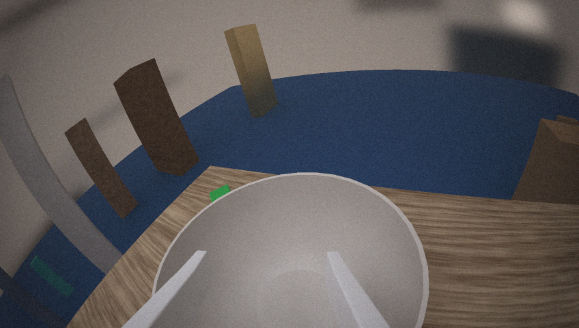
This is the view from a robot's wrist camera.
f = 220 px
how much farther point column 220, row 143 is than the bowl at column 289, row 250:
2.41 m
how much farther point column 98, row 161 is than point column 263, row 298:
1.37 m
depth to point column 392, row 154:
1.62 m
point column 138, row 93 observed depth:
1.64 m
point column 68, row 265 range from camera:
1.30 m
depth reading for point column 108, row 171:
1.64 m
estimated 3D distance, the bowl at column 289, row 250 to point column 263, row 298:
0.05 m
